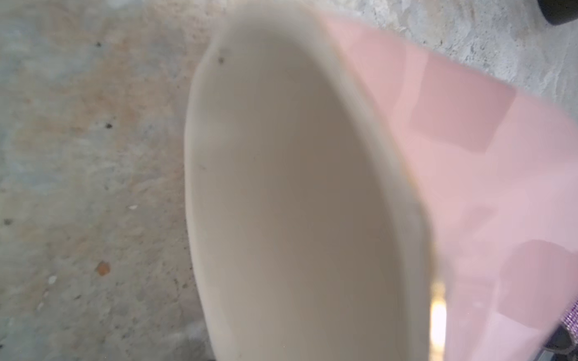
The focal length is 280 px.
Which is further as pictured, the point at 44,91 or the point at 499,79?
the point at 499,79

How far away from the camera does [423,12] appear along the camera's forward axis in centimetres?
14.8

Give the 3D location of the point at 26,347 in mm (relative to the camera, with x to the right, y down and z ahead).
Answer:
(-69, 41, 69)

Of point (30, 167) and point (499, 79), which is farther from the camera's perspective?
point (499, 79)

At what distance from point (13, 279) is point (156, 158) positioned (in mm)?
45

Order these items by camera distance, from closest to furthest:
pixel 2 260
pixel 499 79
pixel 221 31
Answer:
pixel 2 260
pixel 221 31
pixel 499 79

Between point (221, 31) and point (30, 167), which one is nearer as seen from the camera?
point (30, 167)

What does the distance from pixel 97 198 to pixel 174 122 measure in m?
0.030

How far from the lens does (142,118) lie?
3.33 inches

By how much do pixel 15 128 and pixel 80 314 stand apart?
0.159 ft

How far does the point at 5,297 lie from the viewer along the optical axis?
0.068m

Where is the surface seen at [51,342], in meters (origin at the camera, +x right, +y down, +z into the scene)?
(-0.065, 0.041, 0.071)

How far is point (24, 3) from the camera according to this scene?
0.073 m

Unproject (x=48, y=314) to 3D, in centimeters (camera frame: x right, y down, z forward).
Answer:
(-6.5, 3.4, 7.2)

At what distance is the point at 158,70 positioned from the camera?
0.087 m

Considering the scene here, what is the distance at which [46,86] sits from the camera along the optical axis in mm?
74

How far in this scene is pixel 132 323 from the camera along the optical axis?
8.1cm

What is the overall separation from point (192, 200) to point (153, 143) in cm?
2.0

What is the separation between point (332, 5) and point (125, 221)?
4.27 inches

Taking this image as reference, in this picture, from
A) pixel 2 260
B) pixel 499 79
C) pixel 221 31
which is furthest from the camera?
pixel 499 79

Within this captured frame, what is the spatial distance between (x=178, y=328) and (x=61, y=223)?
4.5 cm

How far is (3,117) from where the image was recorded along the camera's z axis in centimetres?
7.0

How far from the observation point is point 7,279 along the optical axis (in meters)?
0.068
